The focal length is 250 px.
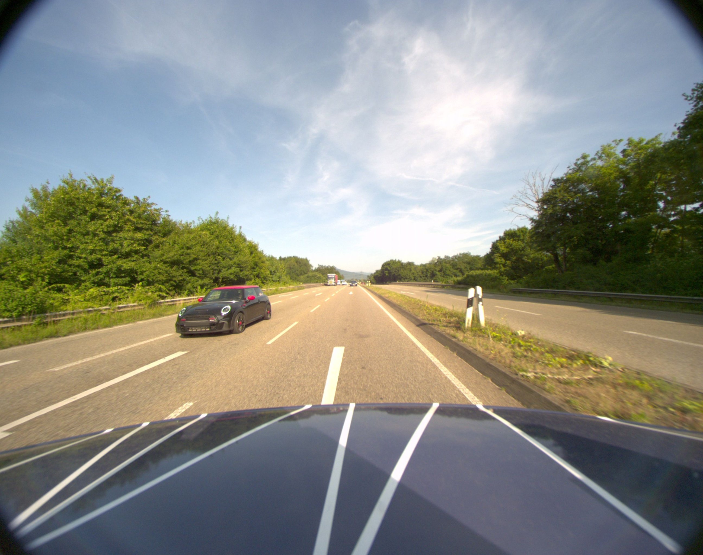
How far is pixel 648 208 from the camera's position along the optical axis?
1810 centimetres

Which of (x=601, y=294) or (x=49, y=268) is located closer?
(x=49, y=268)

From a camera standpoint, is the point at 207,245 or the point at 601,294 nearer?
the point at 601,294

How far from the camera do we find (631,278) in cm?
1636

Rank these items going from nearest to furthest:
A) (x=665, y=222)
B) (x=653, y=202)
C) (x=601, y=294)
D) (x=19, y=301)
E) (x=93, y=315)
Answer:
(x=19, y=301), (x=93, y=315), (x=601, y=294), (x=653, y=202), (x=665, y=222)

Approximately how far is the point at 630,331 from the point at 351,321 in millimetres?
8686

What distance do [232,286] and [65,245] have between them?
48.8 feet

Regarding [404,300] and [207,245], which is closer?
[404,300]

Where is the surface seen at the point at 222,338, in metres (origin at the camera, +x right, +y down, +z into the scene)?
(-3.93, 1.77, 7.46)

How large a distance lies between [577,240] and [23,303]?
31.5 m

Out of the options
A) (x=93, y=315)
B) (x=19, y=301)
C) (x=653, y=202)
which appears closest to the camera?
(x=19, y=301)

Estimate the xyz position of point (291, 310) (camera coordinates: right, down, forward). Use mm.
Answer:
(-3431, 1690, 13798)

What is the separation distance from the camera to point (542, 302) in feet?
56.4

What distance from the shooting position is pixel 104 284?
556 inches

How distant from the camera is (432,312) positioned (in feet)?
31.2

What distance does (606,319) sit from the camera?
957cm

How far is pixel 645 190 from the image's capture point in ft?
63.5

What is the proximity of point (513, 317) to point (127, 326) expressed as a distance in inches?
616

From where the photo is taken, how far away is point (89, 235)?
13.5m

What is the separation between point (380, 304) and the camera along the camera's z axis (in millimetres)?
15384

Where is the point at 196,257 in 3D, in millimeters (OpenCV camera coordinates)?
(-11547, -1698, 18184)

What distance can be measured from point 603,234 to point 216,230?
35.8 metres

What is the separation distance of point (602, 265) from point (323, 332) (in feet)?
75.9
